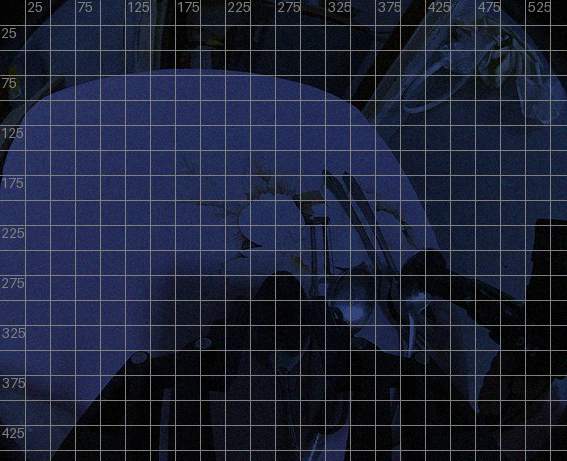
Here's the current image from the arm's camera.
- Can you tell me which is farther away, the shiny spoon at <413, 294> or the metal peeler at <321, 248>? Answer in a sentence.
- The metal peeler is the more distant one.
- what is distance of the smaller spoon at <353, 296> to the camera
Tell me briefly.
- Maybe 13.0cm.
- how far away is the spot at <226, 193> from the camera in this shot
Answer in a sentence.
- I'd say 15.3cm.
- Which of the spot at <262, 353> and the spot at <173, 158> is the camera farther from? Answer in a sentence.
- The spot at <173, 158> is the farther one.
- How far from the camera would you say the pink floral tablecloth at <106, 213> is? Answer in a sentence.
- It's 11.5cm away.
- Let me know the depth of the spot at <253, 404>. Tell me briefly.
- Estimated at 9.7cm.
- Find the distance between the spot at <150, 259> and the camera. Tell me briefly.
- Estimated at 11.7cm.
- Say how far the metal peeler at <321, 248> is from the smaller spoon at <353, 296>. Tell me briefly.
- Estimated: 4.3cm.
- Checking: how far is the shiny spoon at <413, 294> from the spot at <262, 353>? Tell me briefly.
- Around 10.5cm, point to point.
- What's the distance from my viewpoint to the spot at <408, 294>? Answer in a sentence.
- I'd say 12.8cm.
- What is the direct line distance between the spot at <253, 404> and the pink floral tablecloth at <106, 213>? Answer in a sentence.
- The distance is about 15.4cm.
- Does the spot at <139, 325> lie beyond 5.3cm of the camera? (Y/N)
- Y.
